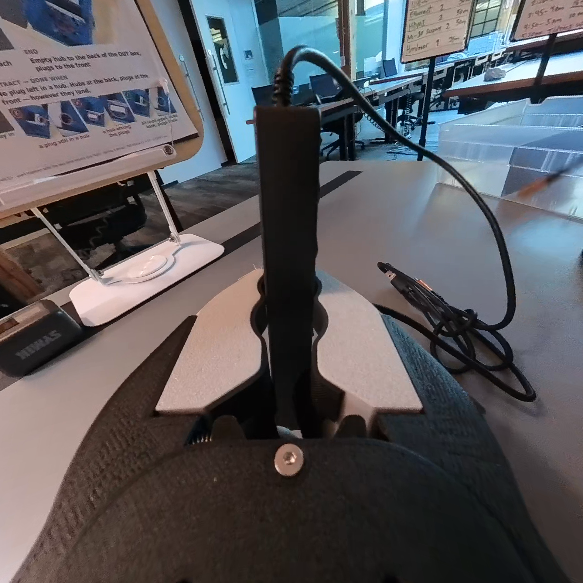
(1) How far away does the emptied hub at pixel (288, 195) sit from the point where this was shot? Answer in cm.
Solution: 8.5
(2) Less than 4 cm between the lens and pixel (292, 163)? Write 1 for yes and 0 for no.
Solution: 0
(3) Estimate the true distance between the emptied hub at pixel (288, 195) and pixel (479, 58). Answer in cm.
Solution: 653.2
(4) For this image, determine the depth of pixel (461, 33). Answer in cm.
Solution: 99.4
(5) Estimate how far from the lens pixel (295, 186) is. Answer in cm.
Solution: 8.4
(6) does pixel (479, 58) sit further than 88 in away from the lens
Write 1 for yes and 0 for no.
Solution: 1
